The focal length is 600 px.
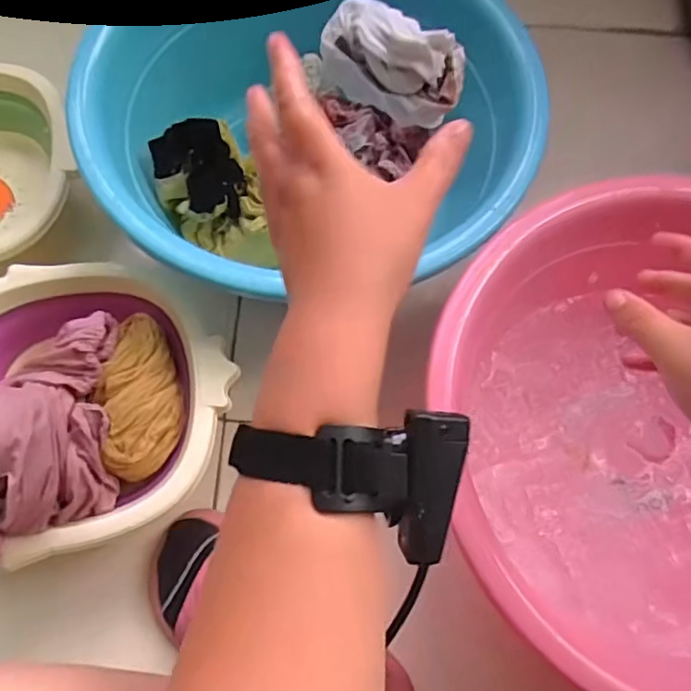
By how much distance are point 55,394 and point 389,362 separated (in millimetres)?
306

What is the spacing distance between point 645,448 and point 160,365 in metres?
0.482

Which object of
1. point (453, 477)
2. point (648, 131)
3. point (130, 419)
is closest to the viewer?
point (453, 477)

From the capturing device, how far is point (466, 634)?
54.8 cm

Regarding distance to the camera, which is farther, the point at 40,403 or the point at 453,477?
the point at 40,403

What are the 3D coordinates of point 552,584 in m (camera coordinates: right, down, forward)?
(0.176, 0.202, 0.514)

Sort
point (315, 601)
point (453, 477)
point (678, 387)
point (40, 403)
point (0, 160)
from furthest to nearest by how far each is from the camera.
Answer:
point (0, 160) → point (40, 403) → point (678, 387) → point (453, 477) → point (315, 601)

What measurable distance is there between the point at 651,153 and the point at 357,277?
2.283ft

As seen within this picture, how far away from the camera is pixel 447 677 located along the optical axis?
1.775 ft

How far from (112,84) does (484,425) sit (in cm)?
48.7

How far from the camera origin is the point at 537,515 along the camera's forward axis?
550 millimetres

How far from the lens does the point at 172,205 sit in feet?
2.116

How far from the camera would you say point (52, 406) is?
490 millimetres

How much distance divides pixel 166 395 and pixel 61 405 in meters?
0.091

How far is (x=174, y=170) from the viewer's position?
0.628 meters

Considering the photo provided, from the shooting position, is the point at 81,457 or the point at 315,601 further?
the point at 81,457

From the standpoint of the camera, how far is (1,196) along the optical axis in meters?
0.706

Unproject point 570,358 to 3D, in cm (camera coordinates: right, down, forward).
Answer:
(22.6, 1.3, 60.6)

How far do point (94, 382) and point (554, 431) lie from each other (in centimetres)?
42.8

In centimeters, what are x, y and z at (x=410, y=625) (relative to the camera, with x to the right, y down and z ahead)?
(6.0, 25.7, 55.7)

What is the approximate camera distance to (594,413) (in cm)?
58.7

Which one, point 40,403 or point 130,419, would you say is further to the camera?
point 130,419

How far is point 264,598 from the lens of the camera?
0.232 m
